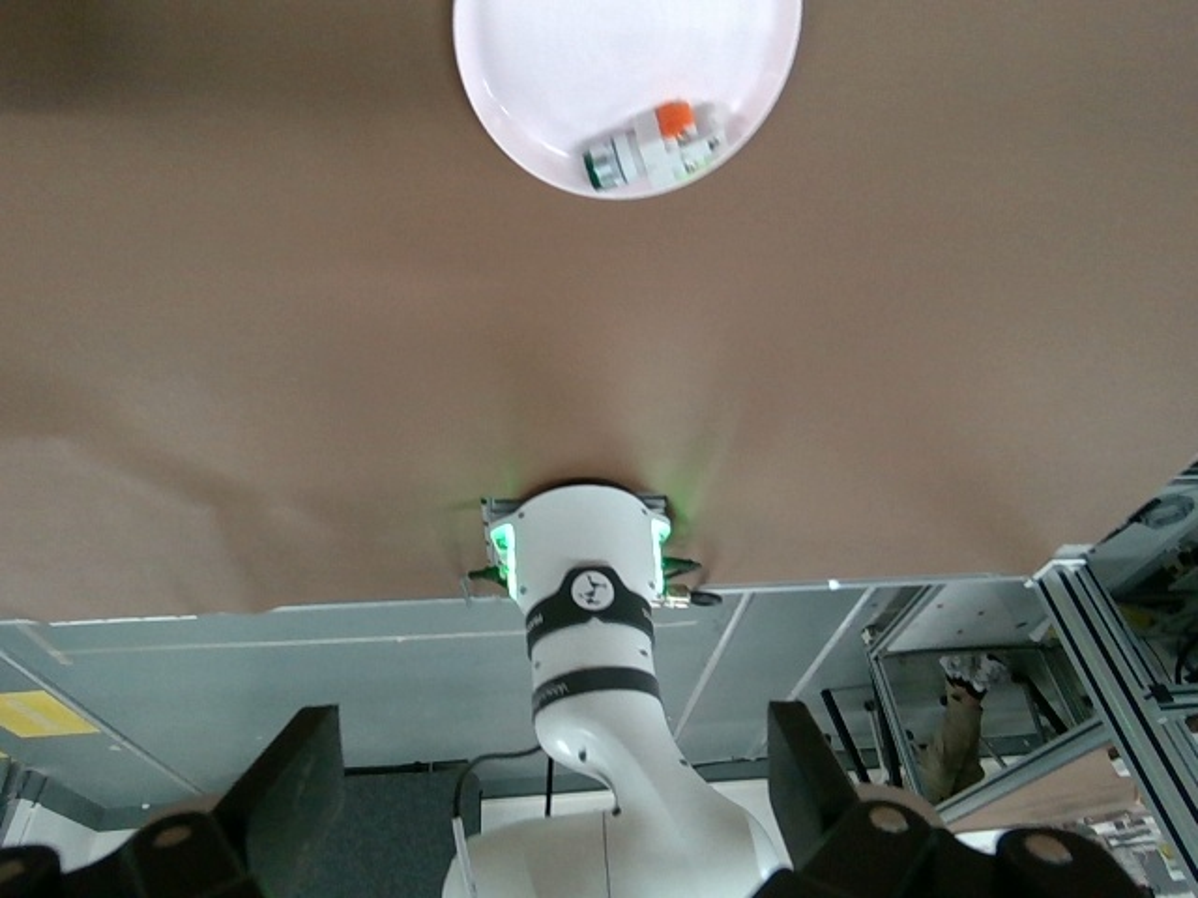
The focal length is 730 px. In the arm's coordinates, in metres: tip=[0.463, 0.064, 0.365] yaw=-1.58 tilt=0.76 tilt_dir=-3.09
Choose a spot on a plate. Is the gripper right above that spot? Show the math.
Plate: at (558, 73)
Where the gripper would land: (535, 52)
Offset right in the picture ≈ 0.012 m
Offset up in the picture ≈ -0.013 m
Picture right, in the arm's axes = (cos(yaw), sin(yaw)) = (cos(-1.58), sin(-1.58)) = (-0.009, -1.000)
Picture up, in the arm's axes = (-sin(yaw), cos(yaw)) = (1.000, -0.009)
Move = offset right * picture right + offset up * picture up = 0.012 * (-0.009, -1.000) + (-0.013) * (1.000, -0.009) = (-0.013, -0.012) m
Goal = tip + move = (0.463, 0.064) + (-0.013, -0.012) = (0.450, 0.052) m
Length of the move = sqrt((-0.013)^2 + (-0.012)^2) = 0.018 m
Lined up (within 0.02 m)? 0.018 < 0.02, so yes
